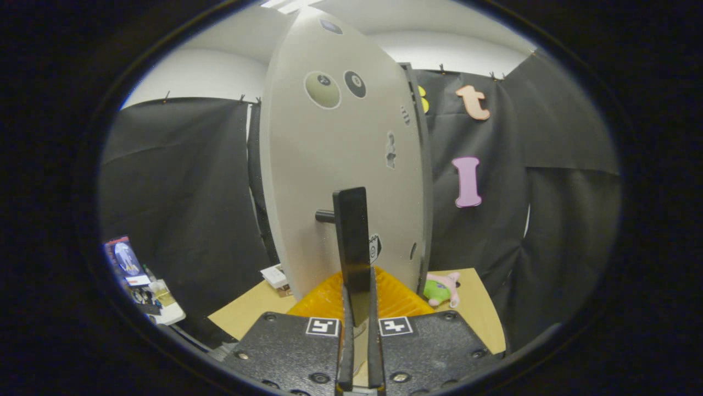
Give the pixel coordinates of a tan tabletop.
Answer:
[247,313]

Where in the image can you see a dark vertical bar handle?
(351,242)

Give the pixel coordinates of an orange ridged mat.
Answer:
(395, 297)

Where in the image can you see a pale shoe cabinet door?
(343, 164)

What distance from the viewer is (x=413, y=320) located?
56 mm
